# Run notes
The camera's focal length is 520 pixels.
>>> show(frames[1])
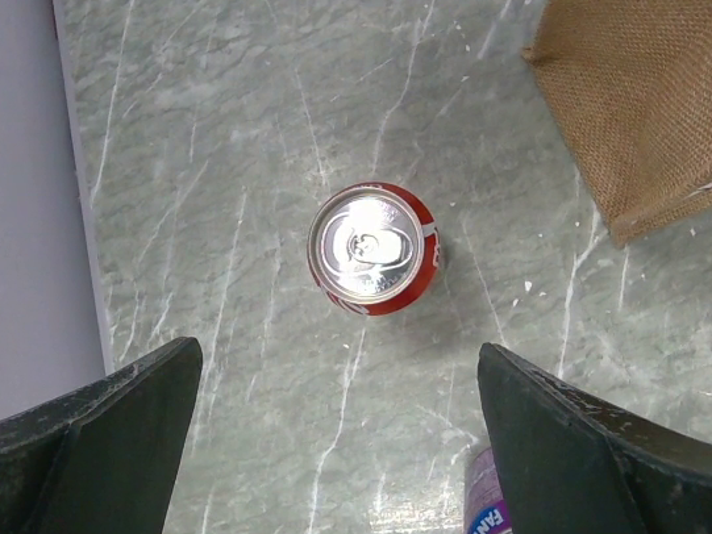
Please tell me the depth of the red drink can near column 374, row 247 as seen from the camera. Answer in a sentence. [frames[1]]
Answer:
The estimated depth of the red drink can near column 374, row 247 from the camera is 237 mm.
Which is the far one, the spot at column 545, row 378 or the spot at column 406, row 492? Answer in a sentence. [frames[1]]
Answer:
Of the spot at column 545, row 378 and the spot at column 406, row 492, the more distant from the viewpoint is the spot at column 406, row 492.
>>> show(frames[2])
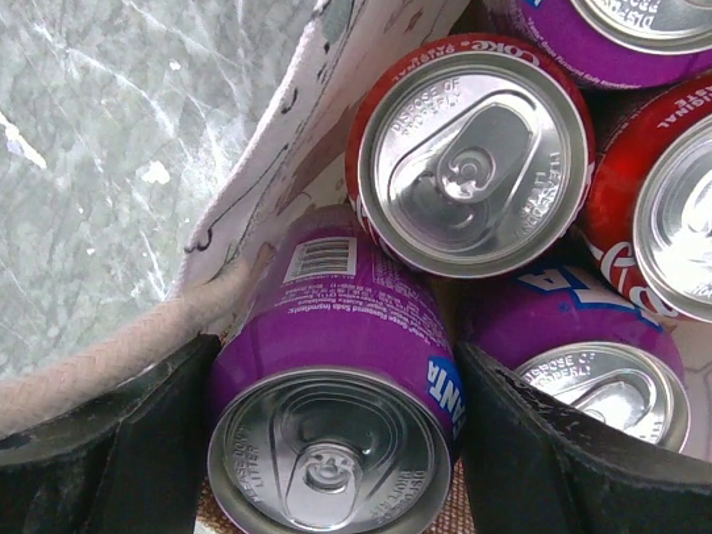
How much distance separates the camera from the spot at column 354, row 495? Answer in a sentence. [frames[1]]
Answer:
By my estimate, the spot at column 354, row 495 is 347 mm from the camera.
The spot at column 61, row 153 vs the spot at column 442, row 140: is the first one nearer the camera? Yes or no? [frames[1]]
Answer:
no
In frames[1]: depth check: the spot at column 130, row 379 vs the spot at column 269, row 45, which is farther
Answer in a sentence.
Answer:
Of the spot at column 130, row 379 and the spot at column 269, row 45, the one sitting further away is the spot at column 269, row 45.
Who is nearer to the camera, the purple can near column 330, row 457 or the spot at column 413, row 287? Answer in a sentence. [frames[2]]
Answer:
Of the two, the purple can near column 330, row 457 and the spot at column 413, row 287, the one nearest the camera is the purple can near column 330, row 457.
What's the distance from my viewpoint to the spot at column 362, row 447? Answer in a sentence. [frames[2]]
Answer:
Looking through the camera, the spot at column 362, row 447 is about 110 mm away.
